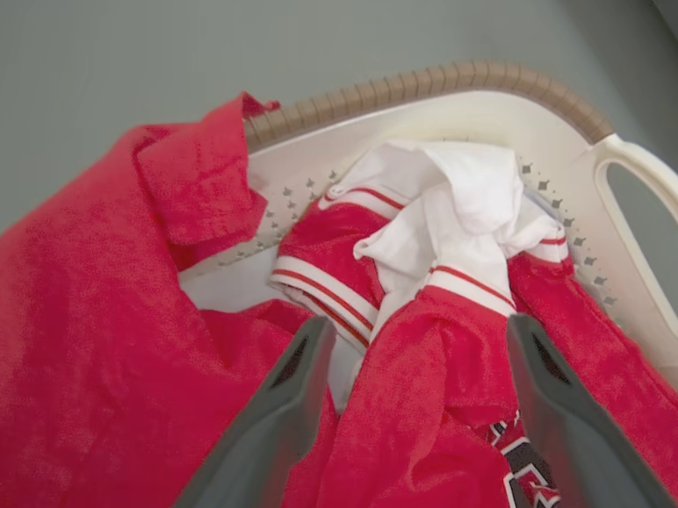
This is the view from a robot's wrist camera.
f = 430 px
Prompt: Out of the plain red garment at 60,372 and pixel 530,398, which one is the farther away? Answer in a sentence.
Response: Between the plain red garment at 60,372 and pixel 530,398, the object deeper in the scene is the plain red garment at 60,372.

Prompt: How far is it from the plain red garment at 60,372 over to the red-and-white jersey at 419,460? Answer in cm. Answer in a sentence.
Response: Between the plain red garment at 60,372 and the red-and-white jersey at 419,460, the distance is 14.4 centimetres.

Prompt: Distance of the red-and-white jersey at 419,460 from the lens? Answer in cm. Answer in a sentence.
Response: In this image, the depth of the red-and-white jersey at 419,460 is roughly 17.8 centimetres.

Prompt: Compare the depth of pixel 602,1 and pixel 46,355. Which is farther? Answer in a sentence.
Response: In terms of distance to the camera, between pixel 602,1 and pixel 46,355 the larger belongs to pixel 602,1.

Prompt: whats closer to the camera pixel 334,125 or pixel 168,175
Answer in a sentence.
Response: Comparing pixel 334,125 with pixel 168,175, the nearer to the camera is pixel 168,175.

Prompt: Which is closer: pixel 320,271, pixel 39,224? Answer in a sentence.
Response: Between pixel 320,271 and pixel 39,224, the one that comes first in depth is pixel 39,224.

